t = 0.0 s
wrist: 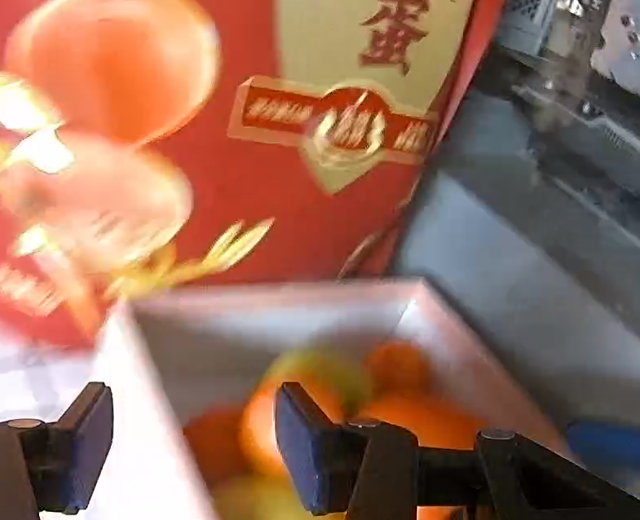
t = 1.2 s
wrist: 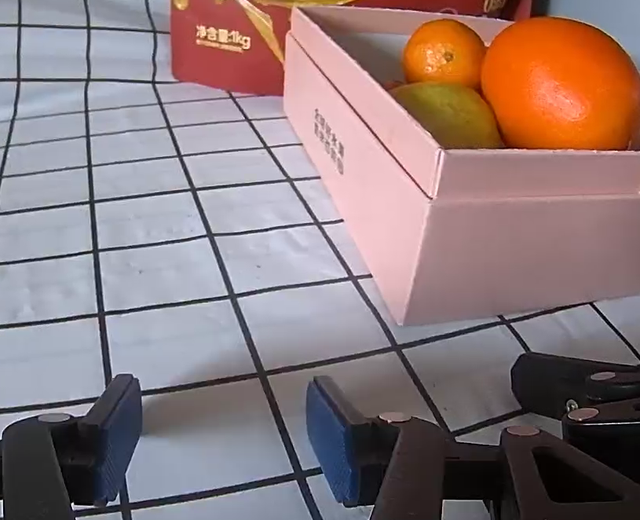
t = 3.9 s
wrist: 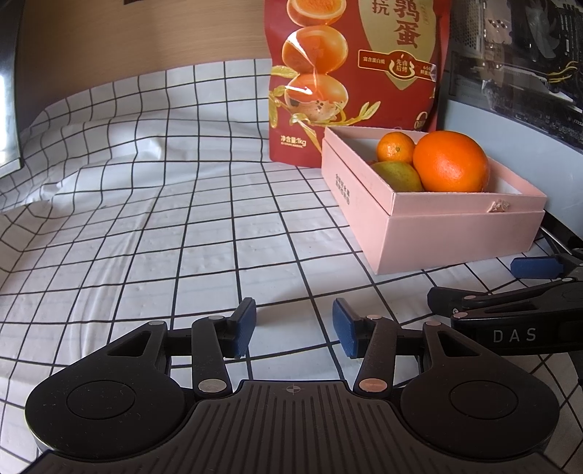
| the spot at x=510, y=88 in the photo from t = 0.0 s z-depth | 39.7 cm |
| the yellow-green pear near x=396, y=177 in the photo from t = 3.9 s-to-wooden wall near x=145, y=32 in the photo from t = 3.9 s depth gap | 7.0 cm |
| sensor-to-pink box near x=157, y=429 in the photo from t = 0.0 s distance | 22.1 cm |
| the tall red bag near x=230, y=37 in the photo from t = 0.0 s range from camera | 24.2 cm |
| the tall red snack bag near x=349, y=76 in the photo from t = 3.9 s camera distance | 29.5 cm |
